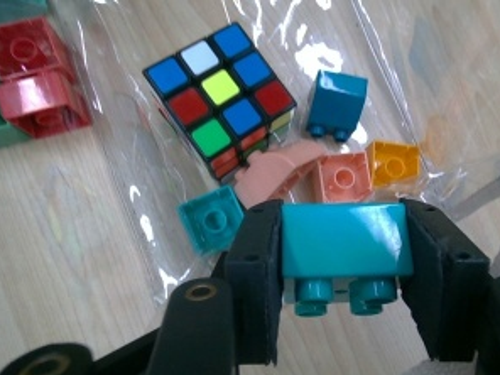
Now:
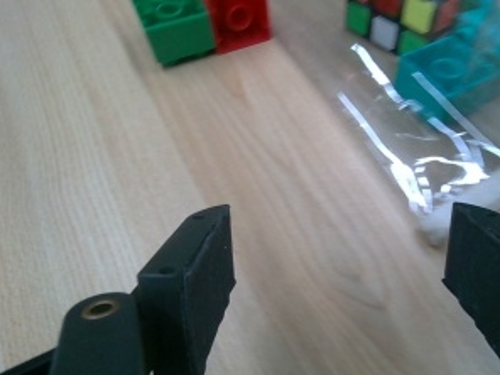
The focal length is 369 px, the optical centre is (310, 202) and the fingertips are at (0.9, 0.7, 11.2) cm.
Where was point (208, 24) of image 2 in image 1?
[14, 130]
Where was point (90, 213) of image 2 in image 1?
out of view
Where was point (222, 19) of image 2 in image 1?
[31, 120]
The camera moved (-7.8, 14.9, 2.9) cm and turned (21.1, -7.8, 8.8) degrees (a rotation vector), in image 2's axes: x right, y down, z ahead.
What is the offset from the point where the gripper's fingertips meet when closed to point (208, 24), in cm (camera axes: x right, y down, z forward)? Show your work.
In image 1: (14, 130)
Lens distortion: small
Without the rotation = (14, 130) rotated by (-21.1, 7.8, -8.8) degrees = (88, 307)
Parallax in y = 307 - 24 = 283 px
Pixels from centre = 307 - 202 = 105 px
Depth = (focal length × move down - pixels from centre × move ahead) / parallax = (369 × 14.9 - 105 × 2.9) / 283 = (5498.1 - 304.5) / 283 = 5193.6 / 283 = 18.4 cm
Right of the camera = (x - centre x) × depth / focal length = (208 - 310) × 18.4 / 369 = -5.1 cm
Down from the camera = (y - centre y) × depth / focal length = (24 - 202) × 18.4 / 369 = -8.9 cm
Offset = (right, down, depth) - fingertips = (-5.1, -8.9, 18.4) - (0.9, 0.7, 11.2) = (-6.0, -9.6, 7.2) cm
If I closed now, would that point be between the fingertips? no
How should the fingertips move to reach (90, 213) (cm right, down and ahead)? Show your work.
In image 1: out of view, so can't triangulate
Depth ≈ 14.8 cm
Right of the camera = (x - centre x) × depth / focal length = (90 - 310) × 14.8 / 369 = -8.8 cm
Down from the camera = (y - centre y) × depth / focal length = (213 - 202) × 14.8 / 369 = 0.4 cm
Offset = (right, down, depth) - fingertips = (-8.8, 0.4, 14.8) - (0.9, 0.7, 11.2) = (-9.7, -0.3, 3.6) cm
If I closed now, would that point be between the fingertips? no
